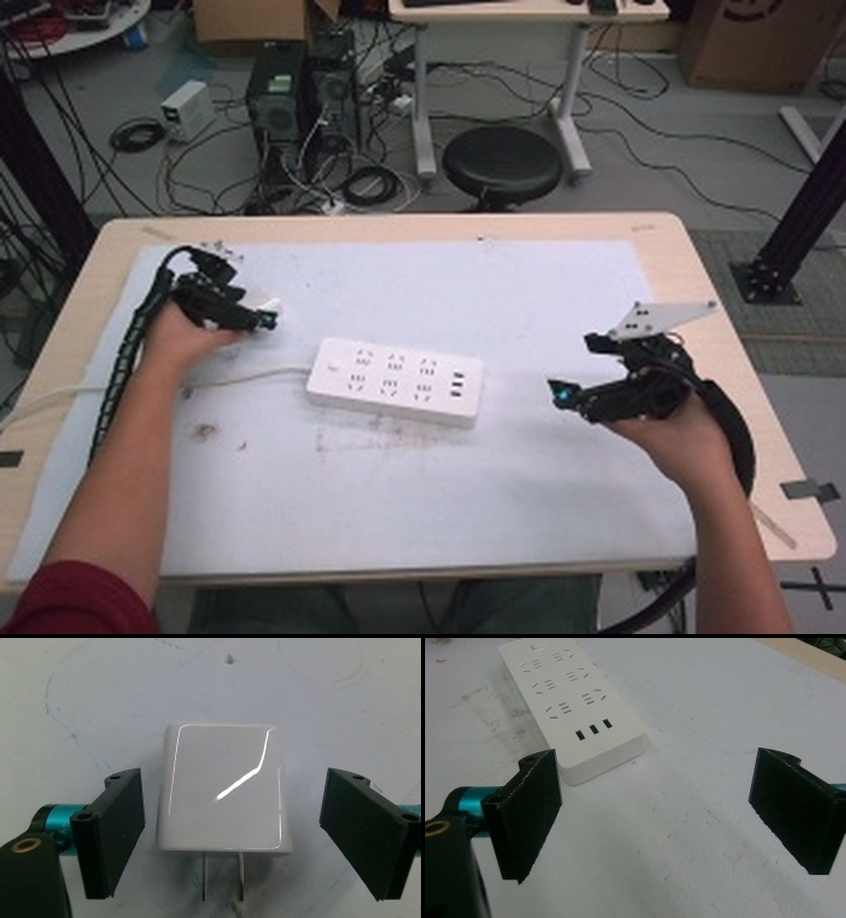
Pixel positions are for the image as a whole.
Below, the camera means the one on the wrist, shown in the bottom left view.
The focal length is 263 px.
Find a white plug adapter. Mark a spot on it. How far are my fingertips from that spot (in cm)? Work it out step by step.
Where the fingertips would meet: pixel (232, 800), depth ~ 11.4 cm
White plug adapter: pixel (223, 788), depth ~ 9.5 cm
Forward = object depth - fingertip depth = 9.5 - 11.4 = -1.9 cm
Right of the fingertips ~ -0.5 cm
Down from the fingertips ~ -0.6 cm
Distance = sqrt(forward**2 + right**2 + down**2) = sqrt((-1.9)**2 + (-0.5)**2 + (-0.6)**2) = 2.1 cm
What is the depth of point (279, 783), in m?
0.096
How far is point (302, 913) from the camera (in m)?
0.101
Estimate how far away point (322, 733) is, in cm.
13.0
